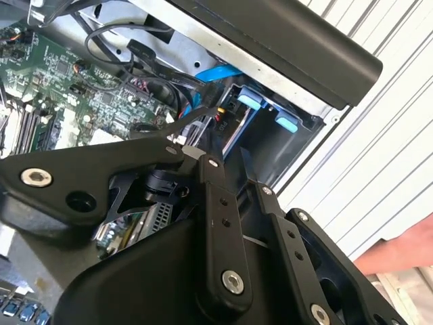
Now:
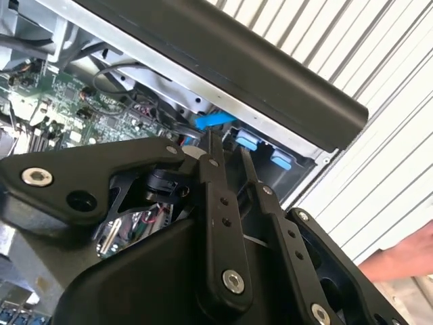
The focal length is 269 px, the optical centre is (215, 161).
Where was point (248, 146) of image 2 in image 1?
[251, 105]
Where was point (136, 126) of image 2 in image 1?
[132, 102]
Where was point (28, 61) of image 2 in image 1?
[18, 31]
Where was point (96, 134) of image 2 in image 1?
[91, 111]
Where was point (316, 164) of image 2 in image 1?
[324, 124]
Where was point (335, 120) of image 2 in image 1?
[347, 72]
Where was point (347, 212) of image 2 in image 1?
[352, 197]
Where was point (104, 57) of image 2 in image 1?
[96, 17]
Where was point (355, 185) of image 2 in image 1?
[360, 168]
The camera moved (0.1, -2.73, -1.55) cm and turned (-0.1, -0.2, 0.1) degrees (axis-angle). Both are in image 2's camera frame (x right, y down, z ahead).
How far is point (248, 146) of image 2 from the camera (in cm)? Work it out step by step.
Same point in image 1: (251, 105)
Lens distortion: small
With the camera's turn undone = (251, 105) rotated by (0.1, 0.2, -0.1) degrees = (252, 104)
Disparity in y = 104 - 146 = -42 px
Pixels from centre = 104 - 161 = -57 px
Depth = (focal length · move down - pixels from centre · move ahead) / disparity = (269 · (-2.73) - (-57) · (-1.55)) / (-42) = (-734.37 - 88.35) / (-42) = -822.72 / (-42) = 19.6 cm
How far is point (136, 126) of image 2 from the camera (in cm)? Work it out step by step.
Same point in image 1: (132, 102)
Lens distortion: small
With the camera's turn undone = (132, 102) rotated by (0.1, 0.2, -0.1) degrees = (133, 102)
Disparity in y = 102 - 126 = -24 px
Pixels from centre = 102 - 161 = -59 px
Depth = (focal length · move down - pixels from centre · move ahead) / disparity = (269 · (-2.73) - (-59) · (-1.55)) / (-24) = (-734.37 - 91.45) / (-24) = -825.82 / (-24) = 34.4 cm
